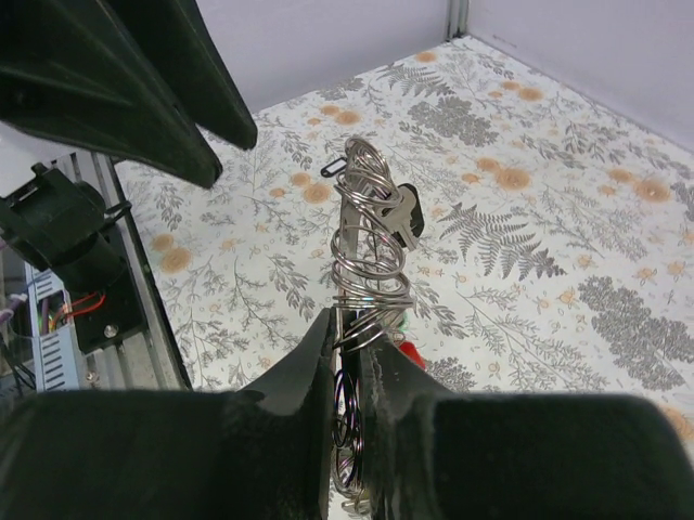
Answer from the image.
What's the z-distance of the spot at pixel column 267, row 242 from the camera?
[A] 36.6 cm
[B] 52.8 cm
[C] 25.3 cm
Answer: B
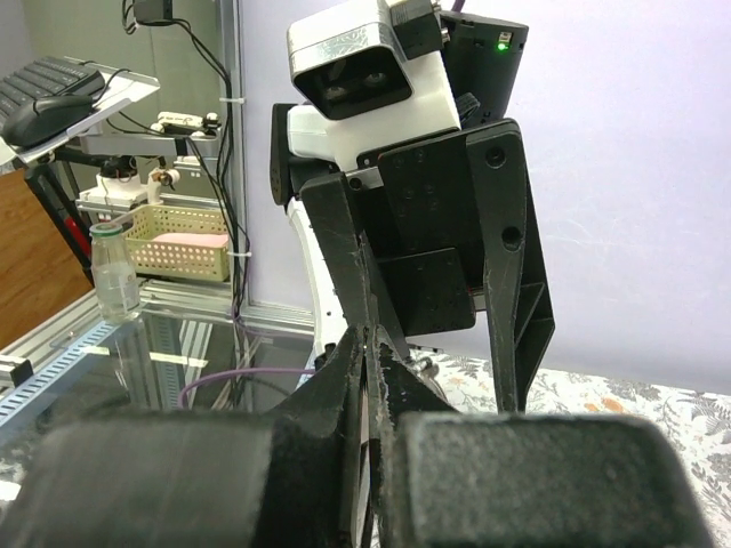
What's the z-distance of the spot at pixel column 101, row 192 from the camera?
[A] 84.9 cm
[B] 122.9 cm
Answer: B
